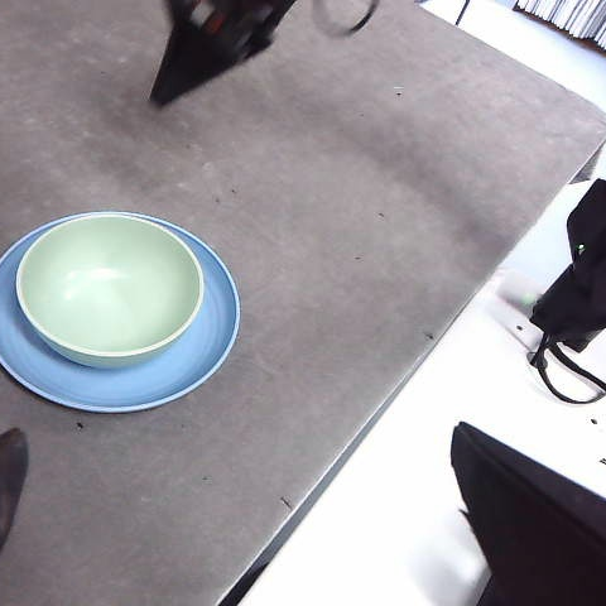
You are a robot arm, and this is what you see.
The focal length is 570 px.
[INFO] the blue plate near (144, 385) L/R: left
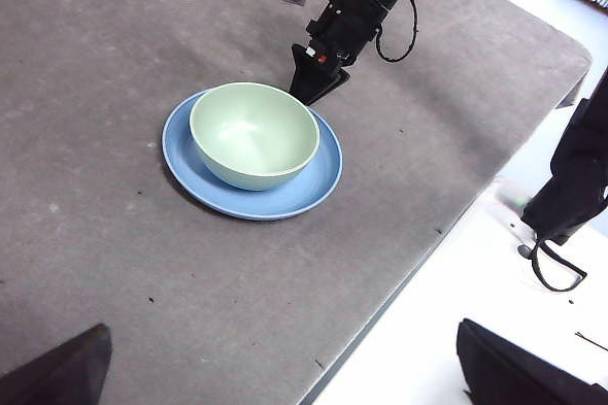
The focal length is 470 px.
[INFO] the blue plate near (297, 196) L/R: right
